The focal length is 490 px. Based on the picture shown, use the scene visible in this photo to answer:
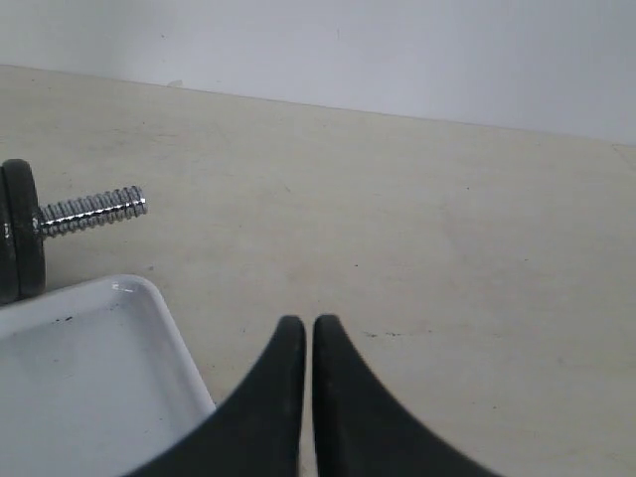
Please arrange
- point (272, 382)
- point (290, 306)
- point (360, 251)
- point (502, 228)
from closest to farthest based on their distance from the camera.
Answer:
point (272, 382) < point (290, 306) < point (360, 251) < point (502, 228)

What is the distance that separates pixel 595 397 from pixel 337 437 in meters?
0.331

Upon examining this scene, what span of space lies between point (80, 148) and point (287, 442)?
20.73 inches

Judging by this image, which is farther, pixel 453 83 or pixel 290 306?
pixel 453 83

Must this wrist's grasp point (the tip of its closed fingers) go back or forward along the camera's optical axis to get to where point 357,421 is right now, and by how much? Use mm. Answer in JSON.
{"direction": "back", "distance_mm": 48}

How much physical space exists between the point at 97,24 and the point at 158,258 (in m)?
0.407

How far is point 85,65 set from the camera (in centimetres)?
67.5

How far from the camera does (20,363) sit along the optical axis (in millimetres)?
306

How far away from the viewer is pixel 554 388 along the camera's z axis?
0.333 m

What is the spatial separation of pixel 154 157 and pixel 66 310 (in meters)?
0.222

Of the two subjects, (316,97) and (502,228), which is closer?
(502,228)

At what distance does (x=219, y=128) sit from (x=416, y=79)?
26.6 cm

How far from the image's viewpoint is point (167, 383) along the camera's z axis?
0.305m

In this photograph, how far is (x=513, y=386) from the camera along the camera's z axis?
330 millimetres

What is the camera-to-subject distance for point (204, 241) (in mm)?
418

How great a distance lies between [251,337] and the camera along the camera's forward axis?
0.340 meters

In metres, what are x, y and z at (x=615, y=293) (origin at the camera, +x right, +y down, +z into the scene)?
(0.253, 0.064, 0.418)

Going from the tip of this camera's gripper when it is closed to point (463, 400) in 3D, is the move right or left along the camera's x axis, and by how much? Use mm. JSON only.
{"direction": "right", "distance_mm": 95}

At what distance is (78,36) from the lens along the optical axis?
2.139 feet

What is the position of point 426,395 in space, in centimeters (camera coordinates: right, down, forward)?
(7.1, 11.4, 31.7)

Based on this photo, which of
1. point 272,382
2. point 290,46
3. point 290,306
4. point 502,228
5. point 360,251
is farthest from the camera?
point 290,46

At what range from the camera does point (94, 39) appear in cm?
65.3

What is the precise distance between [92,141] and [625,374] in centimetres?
53.5

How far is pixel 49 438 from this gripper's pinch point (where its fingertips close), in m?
0.226

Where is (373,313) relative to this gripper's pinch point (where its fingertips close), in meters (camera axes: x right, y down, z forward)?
(0.043, 0.041, 0.250)

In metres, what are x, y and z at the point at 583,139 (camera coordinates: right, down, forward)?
(0.364, -0.107, 0.675)
